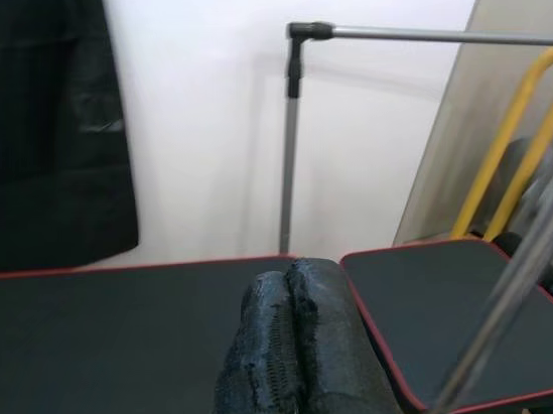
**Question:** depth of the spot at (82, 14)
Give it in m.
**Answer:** Approximately 0.54 meters

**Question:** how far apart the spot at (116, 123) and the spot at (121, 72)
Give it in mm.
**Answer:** Approximately 80 millimeters

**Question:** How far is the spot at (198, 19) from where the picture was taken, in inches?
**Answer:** Approximately 25 inches

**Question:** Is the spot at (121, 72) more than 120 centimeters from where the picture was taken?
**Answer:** No

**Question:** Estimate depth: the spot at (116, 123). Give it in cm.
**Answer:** Approximately 63 centimeters

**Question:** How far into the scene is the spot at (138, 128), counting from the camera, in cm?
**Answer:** Approximately 69 centimeters

